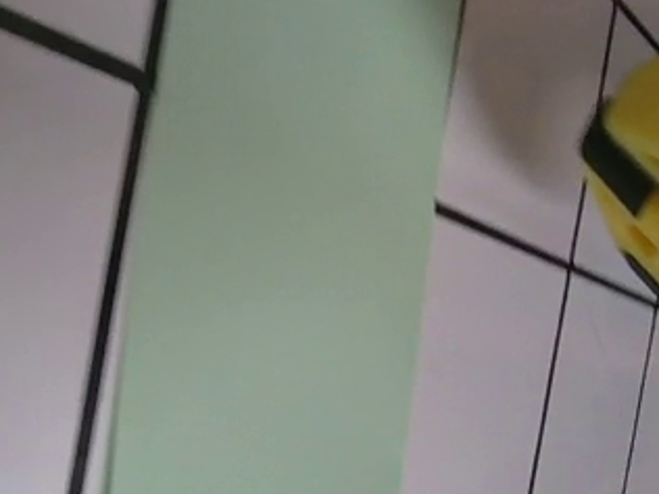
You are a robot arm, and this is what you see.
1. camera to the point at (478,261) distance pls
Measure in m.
0.258 m
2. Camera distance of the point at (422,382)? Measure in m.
0.239 m
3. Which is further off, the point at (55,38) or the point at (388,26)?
the point at (388,26)
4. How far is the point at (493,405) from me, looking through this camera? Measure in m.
0.273 m
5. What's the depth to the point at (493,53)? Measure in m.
0.256 m
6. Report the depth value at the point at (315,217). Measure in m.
0.198 m
